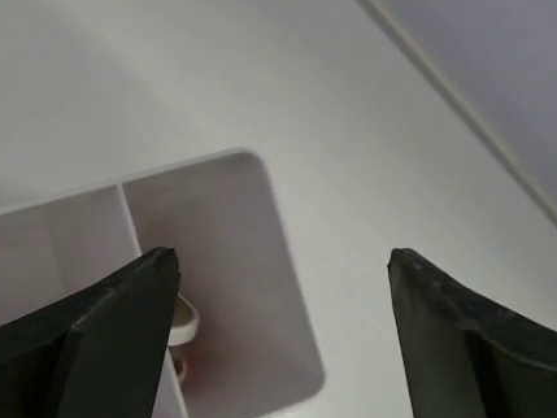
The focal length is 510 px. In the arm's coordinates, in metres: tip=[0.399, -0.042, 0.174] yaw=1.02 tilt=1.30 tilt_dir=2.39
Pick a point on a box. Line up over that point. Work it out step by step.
Box: at (282, 260)
Going straight down, the gripper lands at: (108, 315)
Error right in the picture ~ 0.024 m
Error up in the picture ~ 0.009 m
Picture right, in the arm's axes = (cos(yaw), sin(yaw)) = (cos(1.02), sin(1.02)) = (0.523, 0.852)
Picture up, in the arm's axes = (-sin(yaw), cos(yaw)) = (-0.852, 0.523)
Move = error right * picture right + error up * picture up = 0.024 * (0.523, 0.852) + 0.009 * (-0.852, 0.523) = (0.005, 0.025) m
Target = tip + move = (0.399, -0.042) + (0.005, 0.025) = (0.404, -0.017) m
Distance to move = sqrt(0.005**2 + 0.025**2) = 0.025 m
Lined up before the move (within 0.02 m)? 0.025 >= 0.02, so no
